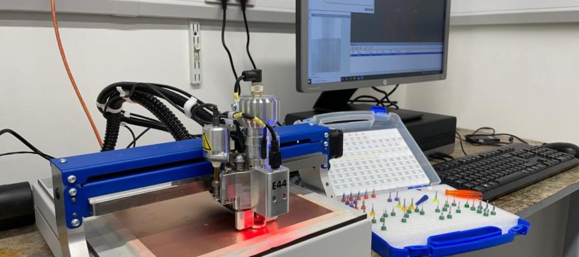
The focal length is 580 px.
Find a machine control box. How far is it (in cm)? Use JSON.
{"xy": [270, 191], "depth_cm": 75.7}
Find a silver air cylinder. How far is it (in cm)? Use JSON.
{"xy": [254, 128], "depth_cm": 76.0}
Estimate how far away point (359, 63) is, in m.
1.378
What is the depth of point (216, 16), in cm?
136.8
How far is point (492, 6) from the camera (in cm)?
171.7
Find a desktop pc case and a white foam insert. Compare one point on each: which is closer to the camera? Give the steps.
Desktop pc case: pixel (417, 126), depth ≈ 138.6 cm
White foam insert: pixel (430, 218), depth ≈ 95.4 cm
Depths: 95.4 < 138.6
Answer: white foam insert
